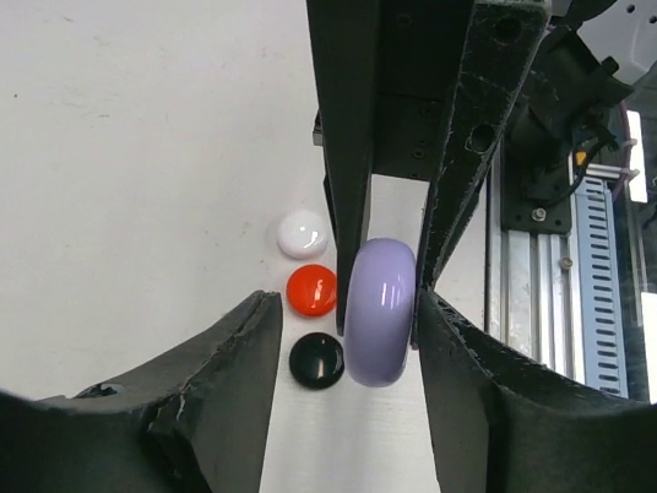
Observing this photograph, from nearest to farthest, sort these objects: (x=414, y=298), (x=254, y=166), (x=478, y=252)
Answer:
(x=414, y=298)
(x=478, y=252)
(x=254, y=166)

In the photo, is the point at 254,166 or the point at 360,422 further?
the point at 254,166

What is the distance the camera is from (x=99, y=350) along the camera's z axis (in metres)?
0.431

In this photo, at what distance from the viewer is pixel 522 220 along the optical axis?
1.555 ft

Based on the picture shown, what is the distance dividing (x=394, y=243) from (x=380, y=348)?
35 mm

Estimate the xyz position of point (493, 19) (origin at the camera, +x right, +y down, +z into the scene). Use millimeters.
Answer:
(46, -63, 130)

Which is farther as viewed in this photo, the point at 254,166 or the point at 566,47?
the point at 254,166

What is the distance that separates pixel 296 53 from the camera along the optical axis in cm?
55.5

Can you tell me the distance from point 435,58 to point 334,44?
3.7 cm

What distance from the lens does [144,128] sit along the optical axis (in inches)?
20.35

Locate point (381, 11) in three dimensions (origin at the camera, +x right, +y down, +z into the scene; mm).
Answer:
(16, -72, 146)

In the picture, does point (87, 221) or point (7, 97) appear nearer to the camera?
point (87, 221)

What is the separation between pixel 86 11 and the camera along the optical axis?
57.7 cm

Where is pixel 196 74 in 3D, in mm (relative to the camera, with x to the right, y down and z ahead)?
(-148, -194, 544)

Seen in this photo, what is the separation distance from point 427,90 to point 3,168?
492 mm

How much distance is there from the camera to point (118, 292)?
45.1cm

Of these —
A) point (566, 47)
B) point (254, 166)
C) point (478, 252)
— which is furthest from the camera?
point (254, 166)

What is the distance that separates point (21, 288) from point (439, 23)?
454 millimetres

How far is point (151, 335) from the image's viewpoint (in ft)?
1.431

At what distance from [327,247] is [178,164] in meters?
0.179

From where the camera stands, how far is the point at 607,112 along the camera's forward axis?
39.7 centimetres

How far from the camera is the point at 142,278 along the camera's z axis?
0.456 meters

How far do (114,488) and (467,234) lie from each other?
0.450 m
